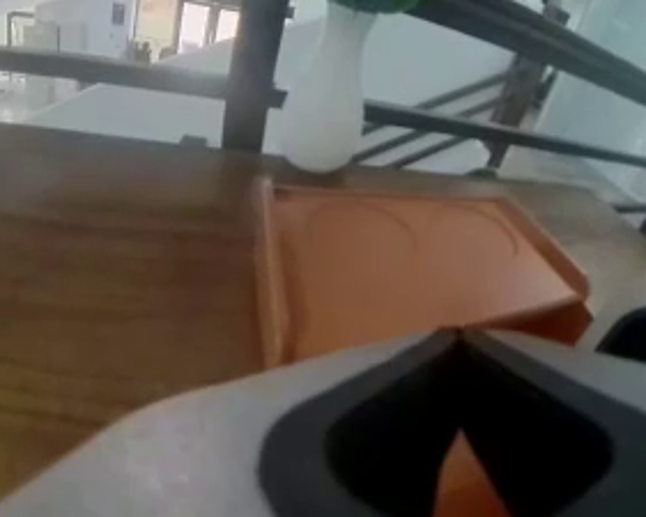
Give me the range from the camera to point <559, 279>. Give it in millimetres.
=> 258mm, roughly.
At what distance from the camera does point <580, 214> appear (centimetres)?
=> It's roughly 50.4cm from the lens.
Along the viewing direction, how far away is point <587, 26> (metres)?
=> About 2.556m.
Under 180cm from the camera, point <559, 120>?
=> nope
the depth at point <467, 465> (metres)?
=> Looks like 0.200m.
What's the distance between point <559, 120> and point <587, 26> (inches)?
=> The distance is about 51.4in.
